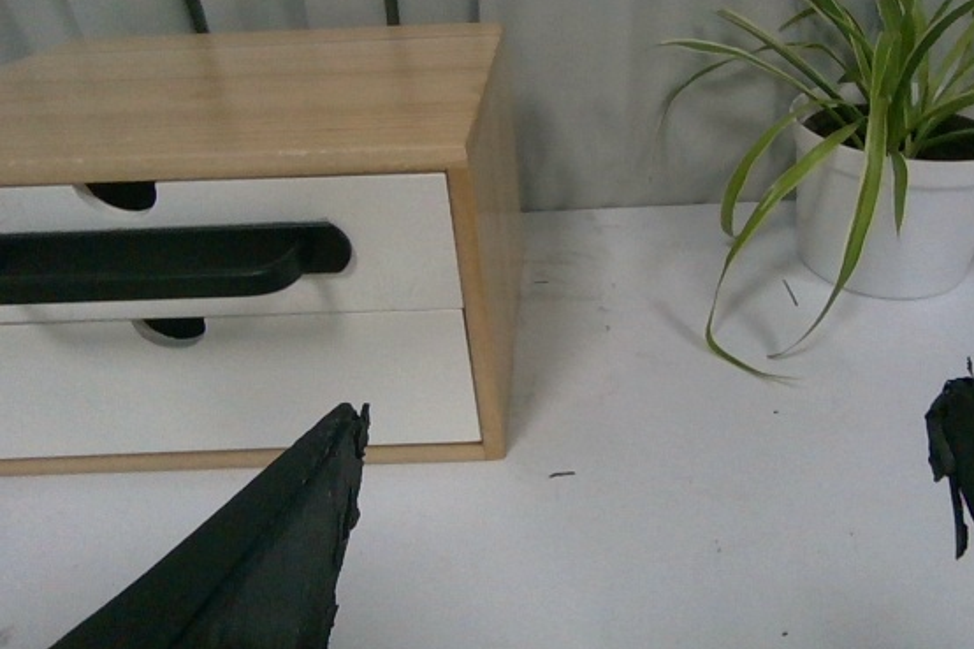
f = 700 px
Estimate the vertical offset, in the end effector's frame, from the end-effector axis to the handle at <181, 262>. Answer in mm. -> Down: 104 millimeters
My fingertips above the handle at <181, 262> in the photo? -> No
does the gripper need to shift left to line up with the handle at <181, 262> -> Yes
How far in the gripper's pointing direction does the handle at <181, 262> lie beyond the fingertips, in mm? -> About 212 millimeters
